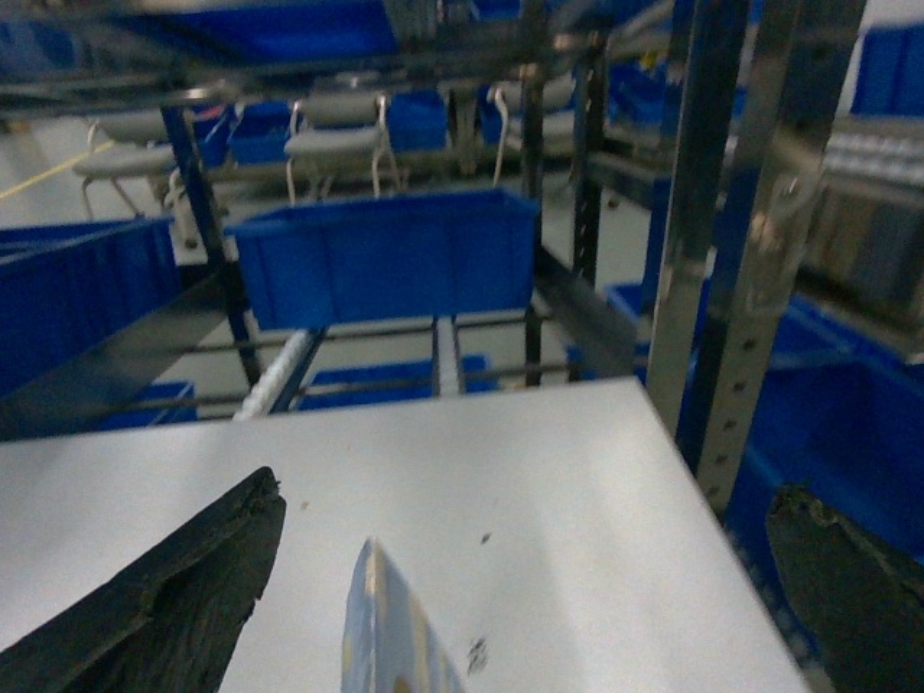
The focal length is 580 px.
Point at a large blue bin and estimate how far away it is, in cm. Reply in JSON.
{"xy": [451, 253], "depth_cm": 89.5}
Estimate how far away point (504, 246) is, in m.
0.895
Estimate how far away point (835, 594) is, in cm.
8.4
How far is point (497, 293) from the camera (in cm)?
92.6
